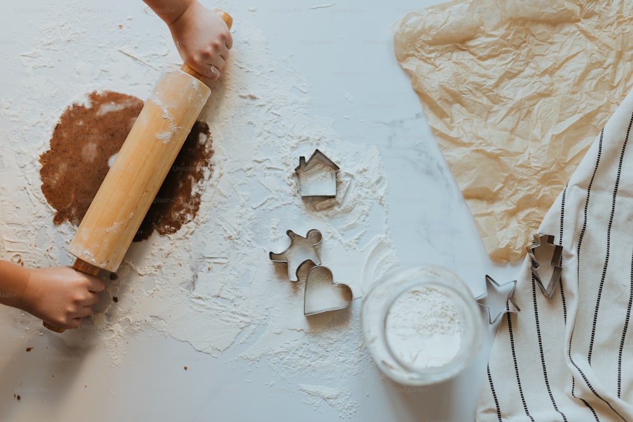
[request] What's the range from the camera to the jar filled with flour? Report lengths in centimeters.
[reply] 75.4
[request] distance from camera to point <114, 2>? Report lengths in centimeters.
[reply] 86.5
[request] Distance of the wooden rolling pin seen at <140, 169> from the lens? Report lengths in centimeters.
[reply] 78.3
